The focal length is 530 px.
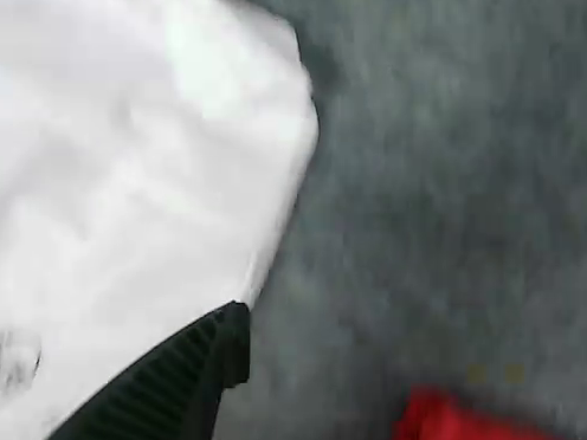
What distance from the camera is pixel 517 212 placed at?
21.8cm

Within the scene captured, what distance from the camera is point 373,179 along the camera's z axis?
20.5cm

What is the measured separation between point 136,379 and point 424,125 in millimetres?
146

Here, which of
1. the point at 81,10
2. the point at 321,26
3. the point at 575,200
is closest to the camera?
the point at 81,10

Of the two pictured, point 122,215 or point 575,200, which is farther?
point 575,200

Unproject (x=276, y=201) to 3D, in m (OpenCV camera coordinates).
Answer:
(-0.006, -0.006, 0.185)

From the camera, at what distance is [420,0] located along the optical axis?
19.3 cm

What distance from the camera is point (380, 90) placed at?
198 mm

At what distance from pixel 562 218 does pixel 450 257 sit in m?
0.05

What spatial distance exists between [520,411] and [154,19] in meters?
0.22

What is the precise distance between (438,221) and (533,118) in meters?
0.05

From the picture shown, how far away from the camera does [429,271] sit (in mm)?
217

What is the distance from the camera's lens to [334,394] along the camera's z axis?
0.22m

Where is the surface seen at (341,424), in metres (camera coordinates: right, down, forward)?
(0.021, 0.088, 0.227)

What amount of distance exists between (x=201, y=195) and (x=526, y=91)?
0.13 m

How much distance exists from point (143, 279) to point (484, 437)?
150 millimetres

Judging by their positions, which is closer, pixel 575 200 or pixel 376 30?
pixel 376 30

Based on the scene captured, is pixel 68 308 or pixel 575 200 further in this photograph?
pixel 575 200

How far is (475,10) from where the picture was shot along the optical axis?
19.8cm

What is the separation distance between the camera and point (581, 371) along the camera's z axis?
0.24 metres

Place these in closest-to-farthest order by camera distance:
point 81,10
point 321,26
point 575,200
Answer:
point 81,10
point 321,26
point 575,200

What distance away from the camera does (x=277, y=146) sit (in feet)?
0.59

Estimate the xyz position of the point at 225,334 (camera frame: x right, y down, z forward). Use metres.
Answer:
(-0.015, 0.025, 0.117)
